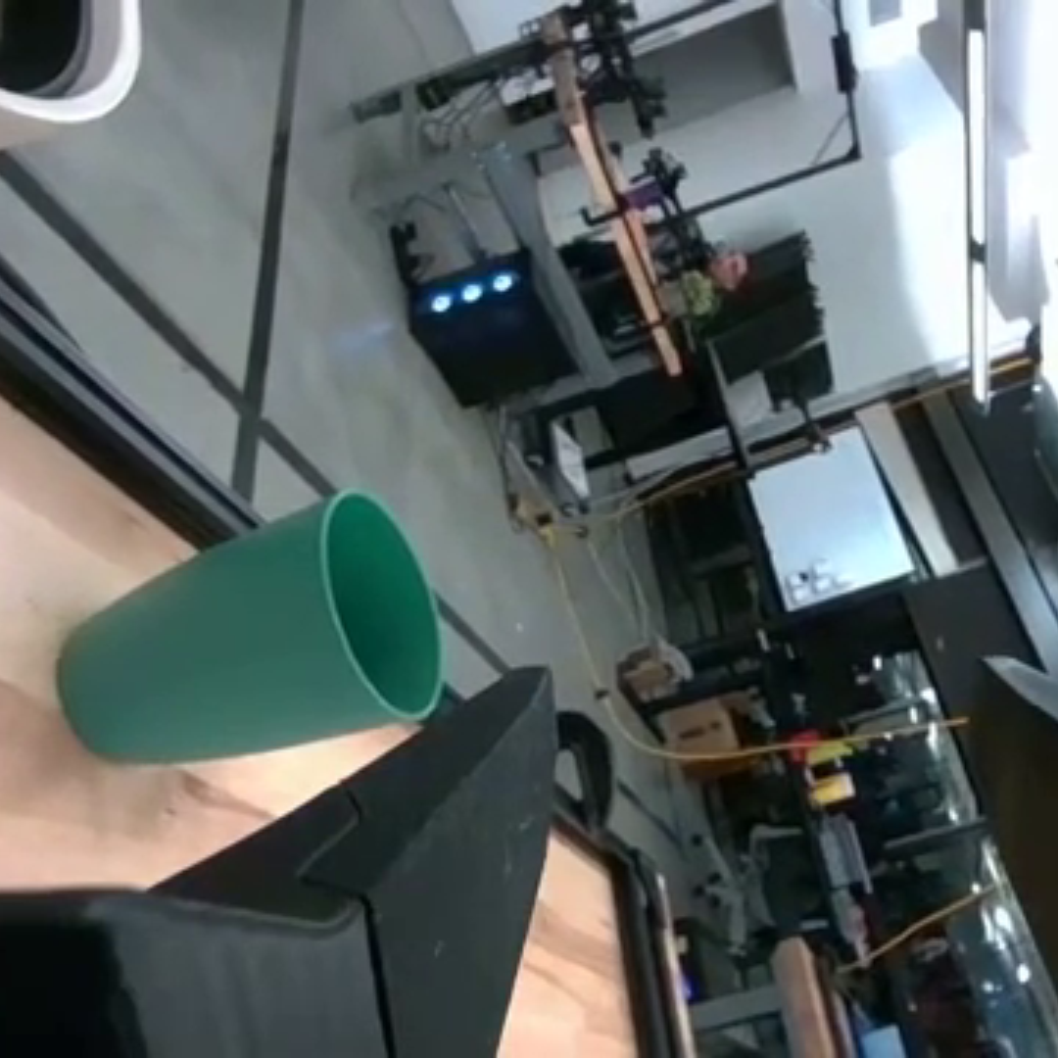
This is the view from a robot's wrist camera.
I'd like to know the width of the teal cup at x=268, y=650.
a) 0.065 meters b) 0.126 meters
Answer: a)
